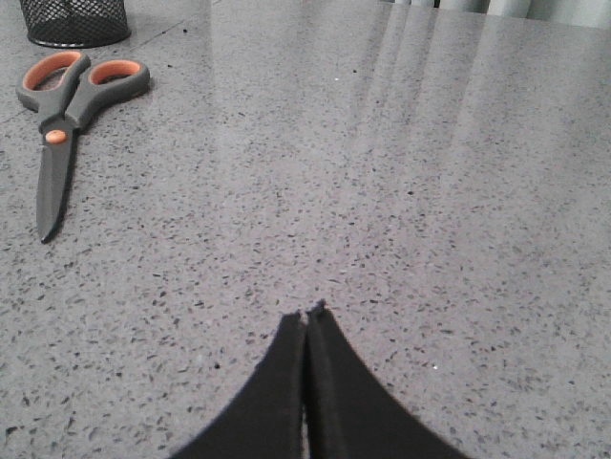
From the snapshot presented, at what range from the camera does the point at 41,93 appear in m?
0.290

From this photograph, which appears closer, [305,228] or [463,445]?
[463,445]

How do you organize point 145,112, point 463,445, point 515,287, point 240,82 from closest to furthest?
1. point 463,445
2. point 515,287
3. point 145,112
4. point 240,82

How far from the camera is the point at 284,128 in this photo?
0.300 metres

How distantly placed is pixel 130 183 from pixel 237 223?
0.064 metres

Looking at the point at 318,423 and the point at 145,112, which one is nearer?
the point at 318,423

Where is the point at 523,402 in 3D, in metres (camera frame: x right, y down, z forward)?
(0.073, 0.061, 0.157)

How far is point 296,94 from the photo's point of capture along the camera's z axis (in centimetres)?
34.3

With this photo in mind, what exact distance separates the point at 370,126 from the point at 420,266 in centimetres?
13.1

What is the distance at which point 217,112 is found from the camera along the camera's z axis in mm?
311

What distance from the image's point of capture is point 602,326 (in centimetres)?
18.6

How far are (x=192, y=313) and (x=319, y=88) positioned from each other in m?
0.227

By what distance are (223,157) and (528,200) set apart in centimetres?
16.8

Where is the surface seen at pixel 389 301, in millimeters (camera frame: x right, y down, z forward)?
(35, 33, 188)

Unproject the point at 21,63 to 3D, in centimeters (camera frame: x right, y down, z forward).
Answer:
(-20.9, -11.5, 35.3)

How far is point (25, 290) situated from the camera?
18.1 cm

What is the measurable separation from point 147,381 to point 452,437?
98 mm

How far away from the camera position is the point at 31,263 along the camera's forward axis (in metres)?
0.192

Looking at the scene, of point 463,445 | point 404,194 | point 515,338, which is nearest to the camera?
point 463,445

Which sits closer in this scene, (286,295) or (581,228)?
(286,295)

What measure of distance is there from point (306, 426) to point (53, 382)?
96mm

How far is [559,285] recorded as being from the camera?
0.666 feet

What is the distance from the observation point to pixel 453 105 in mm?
345
